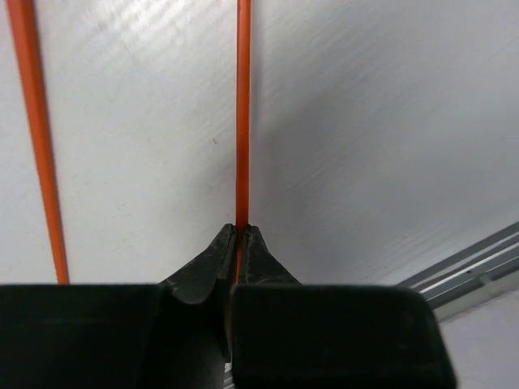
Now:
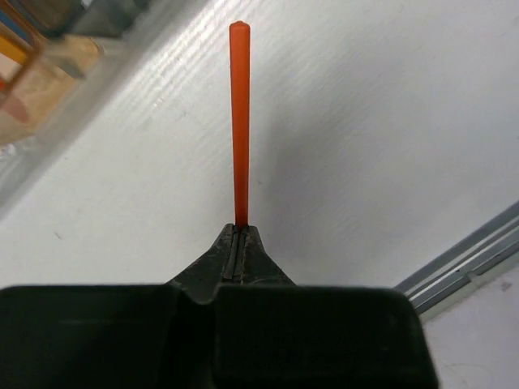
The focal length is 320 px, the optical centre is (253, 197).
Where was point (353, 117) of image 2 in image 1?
[357, 49]
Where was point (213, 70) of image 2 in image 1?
out of view
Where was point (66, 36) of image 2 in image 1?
out of view
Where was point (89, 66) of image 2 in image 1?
out of view
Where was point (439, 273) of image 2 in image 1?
[446, 275]
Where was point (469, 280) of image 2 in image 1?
[482, 284]
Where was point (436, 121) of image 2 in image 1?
[481, 66]
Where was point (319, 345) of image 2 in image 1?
on the gripper
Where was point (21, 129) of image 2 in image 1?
out of view
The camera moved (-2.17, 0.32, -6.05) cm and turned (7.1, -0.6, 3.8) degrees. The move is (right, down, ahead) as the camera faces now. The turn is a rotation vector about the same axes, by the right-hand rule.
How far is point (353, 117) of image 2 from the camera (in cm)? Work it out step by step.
In image 1: (357, 49)
Lens distortion: small
With the camera's turn undone = (357, 49) rotated by (-7.1, 0.6, -3.8) degrees = (347, 88)
Parallax in y = 88 - 117 = -29 px
Pixels from centre = 88 - 197 = -109 px
Depth = (focal length * move down - pixels from centre * move ahead) / parallax = (320 * 0.32 - (-109) * (-6.05)) / (-29) = (102.4 - 659.45) / (-29) = -557.05 / (-29) = 19.2 cm
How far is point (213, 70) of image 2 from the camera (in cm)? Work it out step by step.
In image 1: out of view, so can't triangulate
Estimated depth ~ 18.0 cm
